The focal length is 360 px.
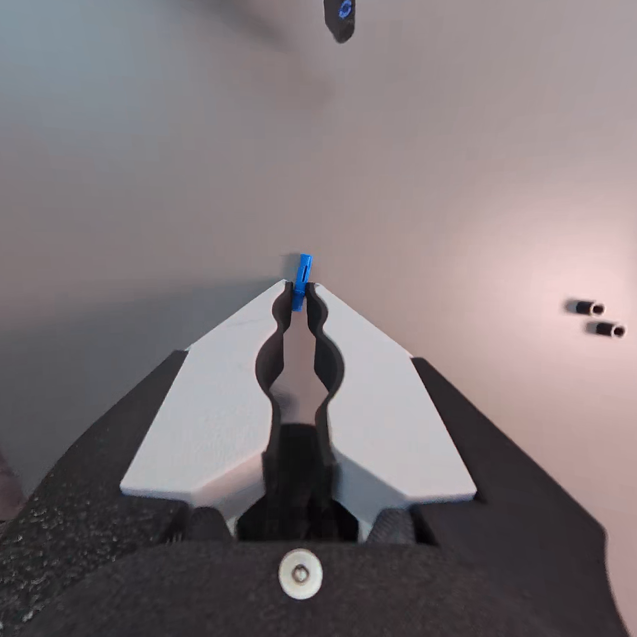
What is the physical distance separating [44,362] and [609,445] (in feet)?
0.872

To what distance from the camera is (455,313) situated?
0.168 m

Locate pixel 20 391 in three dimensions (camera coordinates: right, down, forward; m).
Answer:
(-0.123, 0.030, 0.144)

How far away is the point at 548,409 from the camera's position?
0.596 ft

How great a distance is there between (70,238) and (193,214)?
0.048 metres

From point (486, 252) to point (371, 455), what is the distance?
0.127 m

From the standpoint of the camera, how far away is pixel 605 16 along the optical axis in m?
0.156

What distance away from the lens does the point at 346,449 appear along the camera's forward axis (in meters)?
0.071

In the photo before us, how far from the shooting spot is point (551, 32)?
154 mm

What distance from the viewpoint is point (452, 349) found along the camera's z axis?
17.0 centimetres

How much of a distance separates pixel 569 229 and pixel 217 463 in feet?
0.589

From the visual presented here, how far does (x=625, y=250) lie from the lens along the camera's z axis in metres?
0.175

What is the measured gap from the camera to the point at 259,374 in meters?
0.090

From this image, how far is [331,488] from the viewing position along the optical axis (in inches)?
3.01

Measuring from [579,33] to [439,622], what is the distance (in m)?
0.212

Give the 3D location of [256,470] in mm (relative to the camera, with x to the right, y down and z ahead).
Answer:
(-12, 29, 68)

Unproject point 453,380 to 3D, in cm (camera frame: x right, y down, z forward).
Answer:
(6.2, 2.9, 17.2)

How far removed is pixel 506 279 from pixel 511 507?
0.419 feet
